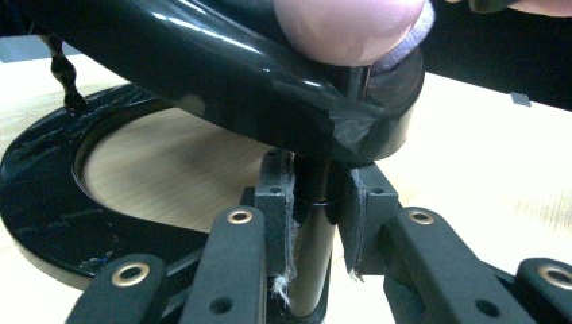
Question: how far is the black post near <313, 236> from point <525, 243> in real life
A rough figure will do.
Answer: roughly 17 centimetres

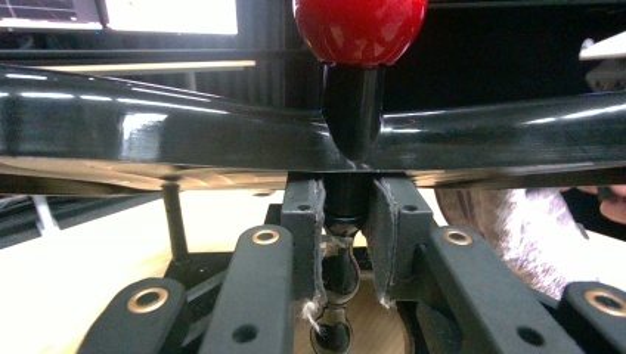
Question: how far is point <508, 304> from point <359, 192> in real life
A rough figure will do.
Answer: roughly 5 centimetres

